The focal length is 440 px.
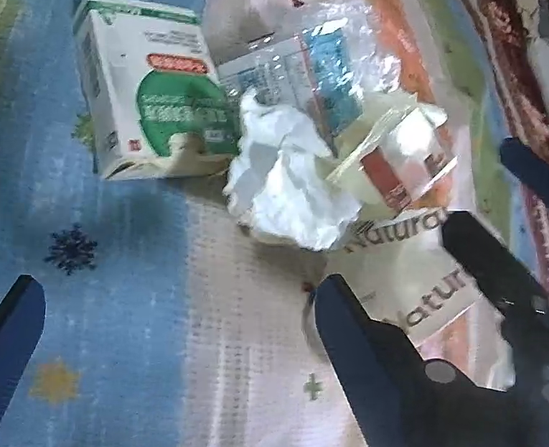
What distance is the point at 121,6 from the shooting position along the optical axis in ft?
0.650

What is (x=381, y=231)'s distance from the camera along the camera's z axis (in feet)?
0.953

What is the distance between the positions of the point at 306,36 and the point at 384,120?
0.068 meters

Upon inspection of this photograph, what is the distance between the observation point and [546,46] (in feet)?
3.234

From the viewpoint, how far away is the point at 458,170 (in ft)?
1.555

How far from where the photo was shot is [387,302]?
10.14 inches

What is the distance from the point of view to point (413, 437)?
0.239 ft

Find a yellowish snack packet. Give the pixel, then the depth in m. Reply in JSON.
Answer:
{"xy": [389, 157], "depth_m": 0.221}

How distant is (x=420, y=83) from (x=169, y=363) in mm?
412

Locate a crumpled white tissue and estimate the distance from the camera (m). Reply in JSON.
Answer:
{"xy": [284, 178], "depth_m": 0.180}

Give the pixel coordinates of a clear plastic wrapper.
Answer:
(325, 55)

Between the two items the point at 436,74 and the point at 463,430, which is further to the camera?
the point at 436,74

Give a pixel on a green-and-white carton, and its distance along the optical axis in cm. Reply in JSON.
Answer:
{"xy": [152, 88], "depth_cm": 19.5}

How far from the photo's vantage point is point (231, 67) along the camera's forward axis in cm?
22.9

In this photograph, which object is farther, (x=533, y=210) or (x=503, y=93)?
(x=503, y=93)

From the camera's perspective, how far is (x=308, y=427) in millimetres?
238

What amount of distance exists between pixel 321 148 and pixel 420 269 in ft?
0.377

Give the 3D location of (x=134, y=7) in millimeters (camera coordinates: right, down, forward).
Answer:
(-70, -113, 204)

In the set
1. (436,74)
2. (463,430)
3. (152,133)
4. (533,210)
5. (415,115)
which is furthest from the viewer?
(533,210)

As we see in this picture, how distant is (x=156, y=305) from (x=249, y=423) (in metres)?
0.080

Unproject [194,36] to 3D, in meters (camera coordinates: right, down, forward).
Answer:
(-0.042, -0.104, 0.227)
